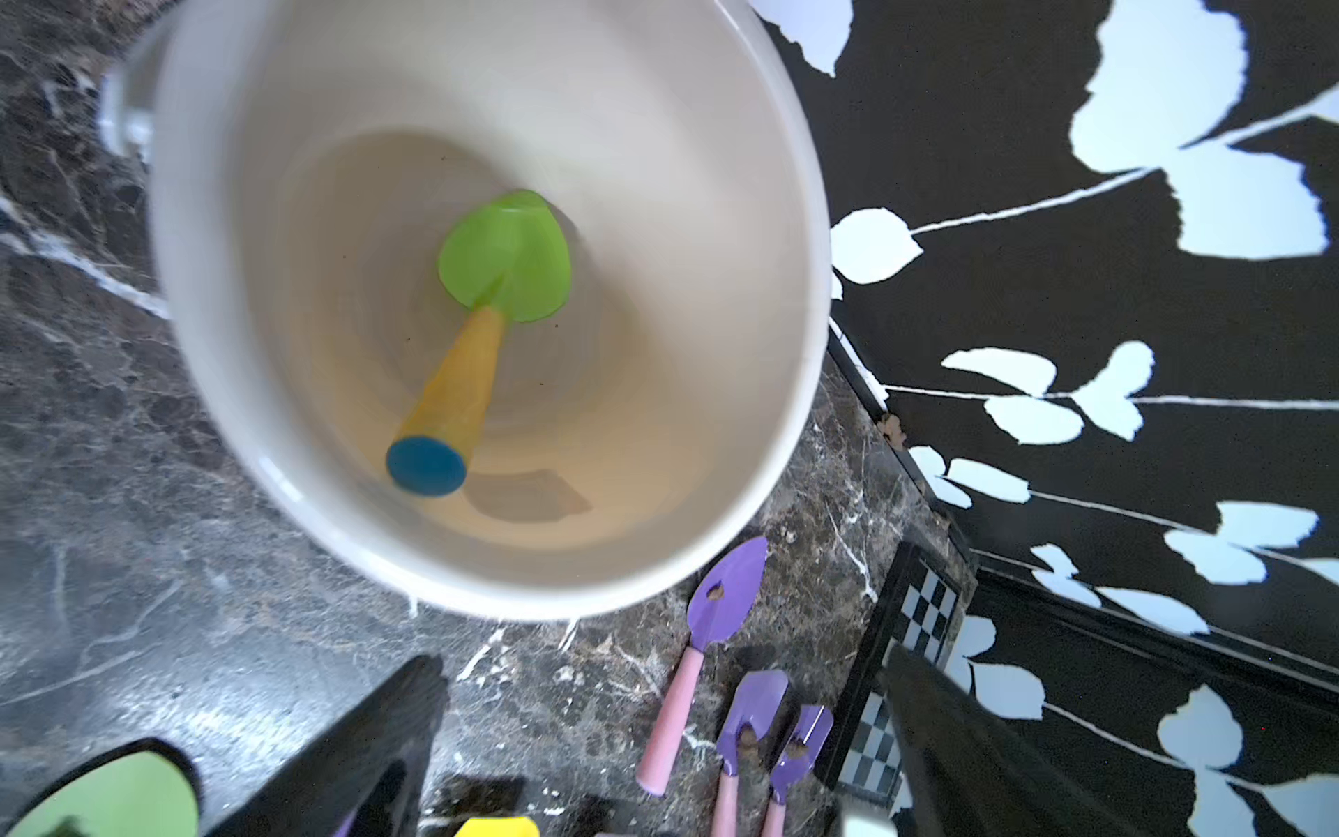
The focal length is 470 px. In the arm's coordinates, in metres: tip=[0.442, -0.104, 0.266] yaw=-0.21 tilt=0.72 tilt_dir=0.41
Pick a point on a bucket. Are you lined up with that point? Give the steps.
Bucket: pixel (689, 217)
Going straight down, the gripper lands at: (522, 550)
Offset right in the picture ~ 0.094 m
Offset up in the picture ~ 0.124 m
Picture right, in the arm's axes = (cos(yaw), sin(yaw)) = (cos(-0.21), sin(-0.21)) = (0.978, -0.208)
Picture up, in the arm's axes = (-sin(yaw), cos(yaw)) = (0.208, 0.978)
Move = offset right * picture right + offset up * picture up = 0.094 * (0.978, -0.208) + 0.124 * (0.208, 0.978) = (0.118, 0.102) m
Target = tip + move = (0.442, -0.104) + (0.118, 0.102) = (0.560, -0.002) m
Distance to move = sqrt(0.118**2 + 0.102**2) = 0.156 m
Lined up (within 0.02 m)? 0.156 >= 0.02, so no
